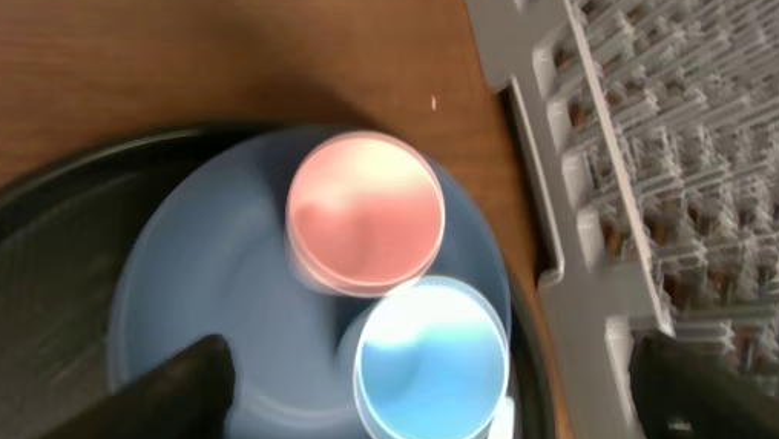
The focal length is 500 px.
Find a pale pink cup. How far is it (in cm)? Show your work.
Position in the image: (364, 197)
Edge pixels: (365, 132), (365, 295)
Apparent size = 295 − 132 = 163 px
Real size ≈ 7.7 cm
Distance from the camera = focal length × real size / apparent size = 500 × 7.7 / 163 = 23.6 cm
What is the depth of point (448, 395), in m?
0.243
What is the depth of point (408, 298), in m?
0.236
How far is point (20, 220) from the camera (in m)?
0.247
